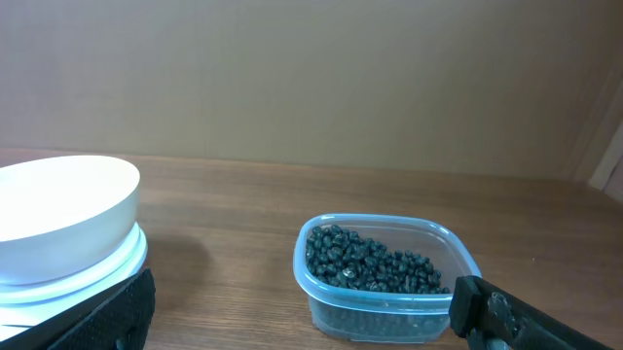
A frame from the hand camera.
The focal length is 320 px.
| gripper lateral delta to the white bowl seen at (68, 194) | 0.28m left |
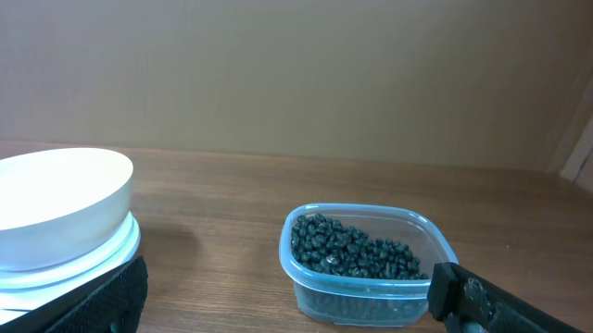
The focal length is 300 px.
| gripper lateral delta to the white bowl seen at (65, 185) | 0.28m left |
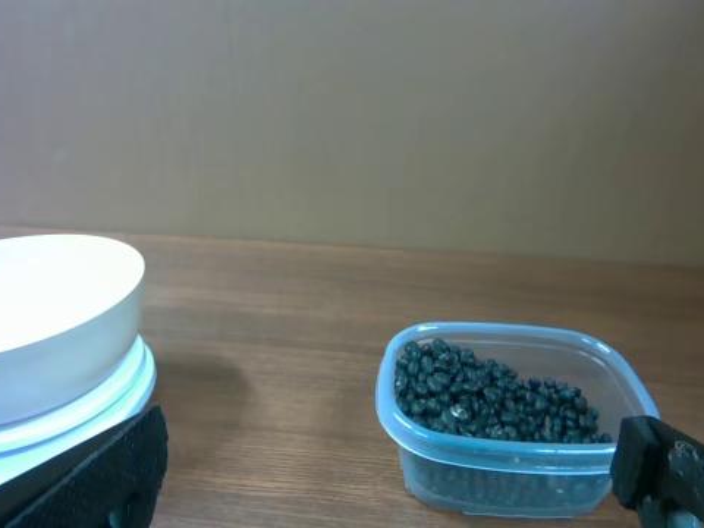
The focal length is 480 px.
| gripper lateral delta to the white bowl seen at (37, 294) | 0.28m left |
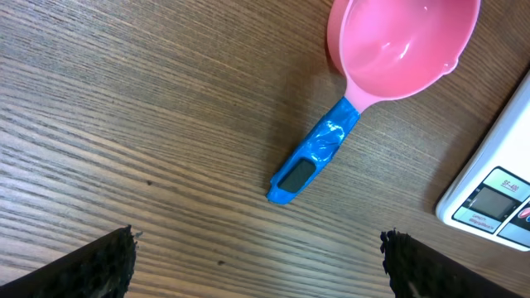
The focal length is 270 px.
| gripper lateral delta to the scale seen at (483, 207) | 0.19m right |
